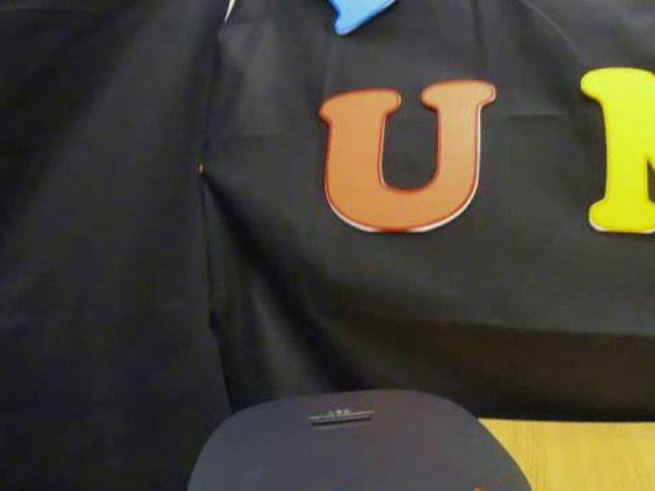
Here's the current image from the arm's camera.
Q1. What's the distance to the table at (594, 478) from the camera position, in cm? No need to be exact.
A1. 36

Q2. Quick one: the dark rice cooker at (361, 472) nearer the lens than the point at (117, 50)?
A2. Yes.

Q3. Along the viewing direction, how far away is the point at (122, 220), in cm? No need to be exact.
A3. 77

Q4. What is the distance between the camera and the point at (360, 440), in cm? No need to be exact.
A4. 25

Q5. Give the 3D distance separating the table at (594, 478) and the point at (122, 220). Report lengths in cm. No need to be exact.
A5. 90

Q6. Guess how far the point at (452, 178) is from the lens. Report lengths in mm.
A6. 637

